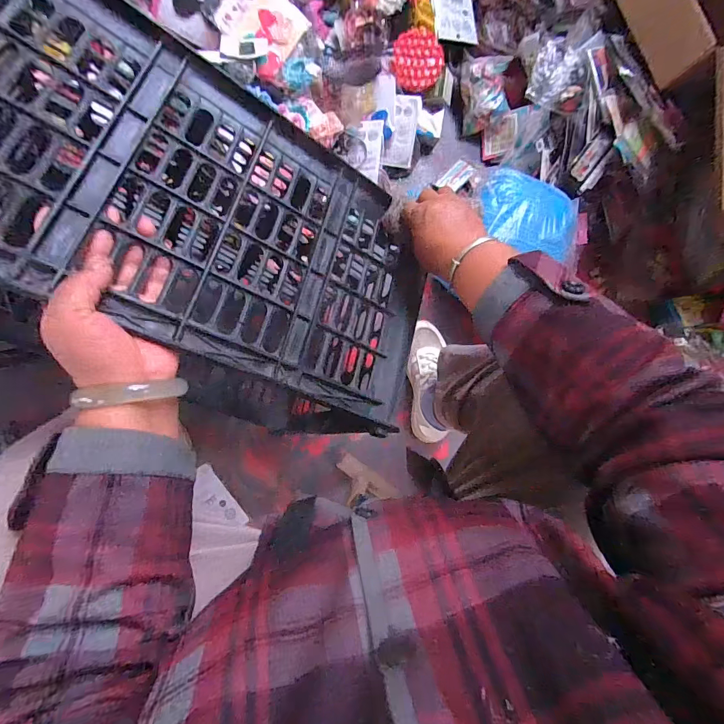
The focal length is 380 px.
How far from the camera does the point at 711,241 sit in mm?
838

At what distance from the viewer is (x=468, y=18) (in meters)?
0.76

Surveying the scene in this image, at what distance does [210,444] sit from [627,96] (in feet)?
3.34

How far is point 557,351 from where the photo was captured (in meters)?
0.29

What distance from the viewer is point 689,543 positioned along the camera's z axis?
181 mm

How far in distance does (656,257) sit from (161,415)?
3.679 feet

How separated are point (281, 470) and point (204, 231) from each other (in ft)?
1.78

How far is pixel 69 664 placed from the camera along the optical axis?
212mm

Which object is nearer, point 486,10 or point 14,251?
point 14,251

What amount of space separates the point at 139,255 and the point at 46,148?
3.72 inches

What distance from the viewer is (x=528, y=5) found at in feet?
2.61

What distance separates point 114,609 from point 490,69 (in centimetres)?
102.4

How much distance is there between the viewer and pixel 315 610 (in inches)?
8.18

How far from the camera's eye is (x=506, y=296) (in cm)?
32.4

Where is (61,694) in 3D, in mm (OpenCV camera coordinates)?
(-164, 181, 206)

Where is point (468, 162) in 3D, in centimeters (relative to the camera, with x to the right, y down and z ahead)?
(22.7, -42.8, 81.0)

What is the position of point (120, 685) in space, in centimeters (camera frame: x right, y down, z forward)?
(-14.3, 19.1, 22.3)

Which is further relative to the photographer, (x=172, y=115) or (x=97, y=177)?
(x=172, y=115)

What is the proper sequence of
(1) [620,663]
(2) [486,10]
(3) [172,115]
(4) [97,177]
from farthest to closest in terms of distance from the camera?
(2) [486,10]
(3) [172,115]
(4) [97,177]
(1) [620,663]

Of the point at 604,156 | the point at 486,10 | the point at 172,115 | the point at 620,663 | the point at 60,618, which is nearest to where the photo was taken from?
the point at 620,663

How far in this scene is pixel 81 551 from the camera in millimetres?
234

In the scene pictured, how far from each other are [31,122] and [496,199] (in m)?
0.62

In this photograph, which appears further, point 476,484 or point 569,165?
point 569,165
